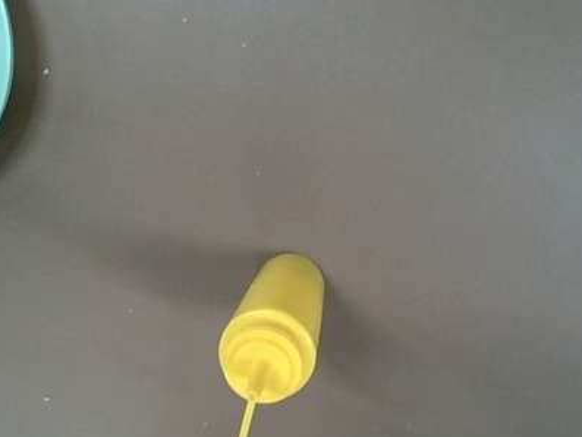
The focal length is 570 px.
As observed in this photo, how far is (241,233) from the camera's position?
1.331ft

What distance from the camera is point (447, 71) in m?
0.375

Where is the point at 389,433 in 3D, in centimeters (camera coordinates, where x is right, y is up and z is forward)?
(7.4, -16.2, 41.8)

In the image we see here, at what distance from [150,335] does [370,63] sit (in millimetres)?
251

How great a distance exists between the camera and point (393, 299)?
1.320 feet

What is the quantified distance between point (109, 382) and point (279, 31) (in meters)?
0.292

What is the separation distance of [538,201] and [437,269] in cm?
7.7

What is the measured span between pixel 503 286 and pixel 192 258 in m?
0.218

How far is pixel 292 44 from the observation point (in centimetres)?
38.2

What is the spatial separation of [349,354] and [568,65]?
0.235 m

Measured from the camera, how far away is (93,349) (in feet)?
1.419

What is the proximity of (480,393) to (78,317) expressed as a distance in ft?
1.008

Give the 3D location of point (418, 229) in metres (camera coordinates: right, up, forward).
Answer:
(0.086, -0.008, 0.393)

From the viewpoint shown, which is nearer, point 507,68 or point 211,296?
point 507,68

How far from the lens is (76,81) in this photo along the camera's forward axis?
1.310ft

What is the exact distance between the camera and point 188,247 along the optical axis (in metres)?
0.411

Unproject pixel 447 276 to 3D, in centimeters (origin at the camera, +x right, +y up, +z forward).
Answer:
(10.8, -4.1, 39.6)

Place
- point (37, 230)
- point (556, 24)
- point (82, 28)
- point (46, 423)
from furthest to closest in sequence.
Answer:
1. point (46, 423)
2. point (37, 230)
3. point (82, 28)
4. point (556, 24)

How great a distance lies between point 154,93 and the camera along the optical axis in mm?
395

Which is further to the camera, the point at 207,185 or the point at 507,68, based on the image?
the point at 207,185

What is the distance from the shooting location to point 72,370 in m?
0.437

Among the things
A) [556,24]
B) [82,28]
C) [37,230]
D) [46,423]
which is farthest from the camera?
[46,423]

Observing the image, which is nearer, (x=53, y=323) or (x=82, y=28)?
(x=82, y=28)
